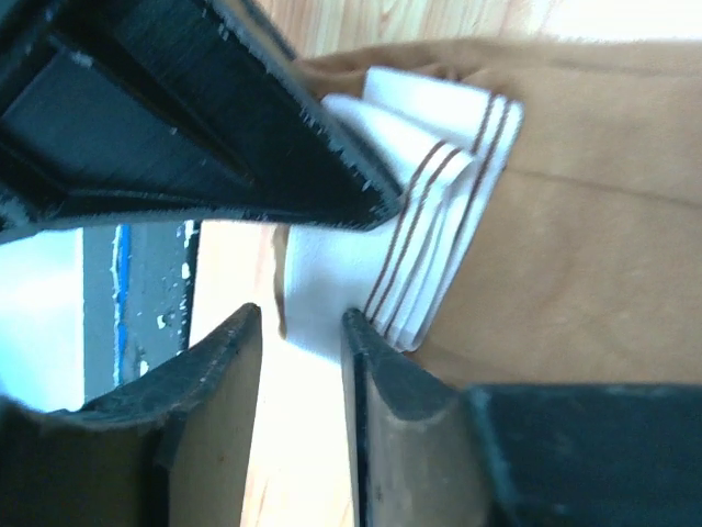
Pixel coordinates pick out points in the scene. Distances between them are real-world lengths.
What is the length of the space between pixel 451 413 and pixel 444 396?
0.039 meters

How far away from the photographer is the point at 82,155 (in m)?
0.095

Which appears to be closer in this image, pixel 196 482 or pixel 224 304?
pixel 196 482

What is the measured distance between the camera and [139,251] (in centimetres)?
25.8

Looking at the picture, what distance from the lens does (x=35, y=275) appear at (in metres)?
0.380

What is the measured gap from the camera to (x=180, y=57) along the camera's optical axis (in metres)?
0.087

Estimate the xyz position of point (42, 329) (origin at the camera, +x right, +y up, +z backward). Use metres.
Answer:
(-0.269, -0.058, -0.390)

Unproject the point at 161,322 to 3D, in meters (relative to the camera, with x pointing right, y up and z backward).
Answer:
(-0.105, -0.033, -0.254)

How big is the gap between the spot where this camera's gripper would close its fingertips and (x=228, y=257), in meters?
0.071

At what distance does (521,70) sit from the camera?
4.66 inches

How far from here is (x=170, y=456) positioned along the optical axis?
0.215 feet

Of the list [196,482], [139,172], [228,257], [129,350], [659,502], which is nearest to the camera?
[659,502]

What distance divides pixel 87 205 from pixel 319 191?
52 mm

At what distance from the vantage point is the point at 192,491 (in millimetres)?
77

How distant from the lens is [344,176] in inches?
4.36

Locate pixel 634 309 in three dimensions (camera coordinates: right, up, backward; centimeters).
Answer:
(6.5, -1.0, -11.1)

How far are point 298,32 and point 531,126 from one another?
89mm

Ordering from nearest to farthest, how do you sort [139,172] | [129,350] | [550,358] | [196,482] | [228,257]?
1. [196,482]
2. [139,172]
3. [550,358]
4. [228,257]
5. [129,350]

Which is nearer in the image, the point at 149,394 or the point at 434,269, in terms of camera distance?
the point at 149,394

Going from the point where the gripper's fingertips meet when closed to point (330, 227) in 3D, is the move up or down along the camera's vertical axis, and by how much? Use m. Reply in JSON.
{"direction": "up", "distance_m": 0.026}

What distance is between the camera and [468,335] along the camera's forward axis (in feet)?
0.452

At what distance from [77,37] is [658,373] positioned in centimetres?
13.6

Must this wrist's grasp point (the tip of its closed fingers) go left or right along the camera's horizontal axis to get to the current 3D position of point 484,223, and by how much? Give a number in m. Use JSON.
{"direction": "right", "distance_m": 0.052}

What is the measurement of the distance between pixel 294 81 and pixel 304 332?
0.251 ft

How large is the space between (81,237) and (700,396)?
335 millimetres

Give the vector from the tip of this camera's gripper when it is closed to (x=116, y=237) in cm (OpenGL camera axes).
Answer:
(-12.1, 3.2, -11.6)

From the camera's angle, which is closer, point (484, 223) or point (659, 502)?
point (659, 502)
